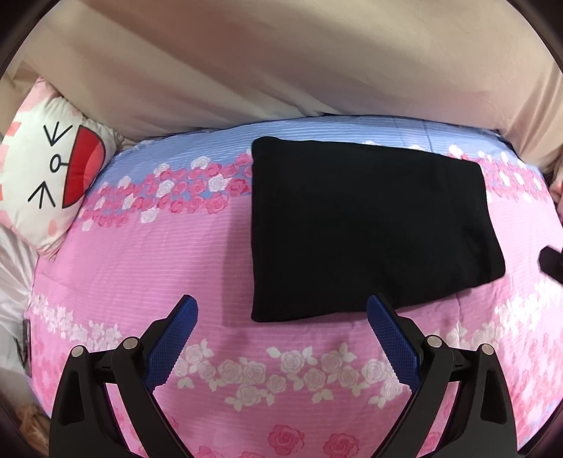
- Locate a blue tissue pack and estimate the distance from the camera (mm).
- This image doesn't seem to have a blue tissue pack in it.
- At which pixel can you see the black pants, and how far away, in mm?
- (369,226), 195mm
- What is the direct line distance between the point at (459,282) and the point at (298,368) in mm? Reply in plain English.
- ~183mm
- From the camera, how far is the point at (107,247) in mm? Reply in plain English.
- 279mm, roughly.
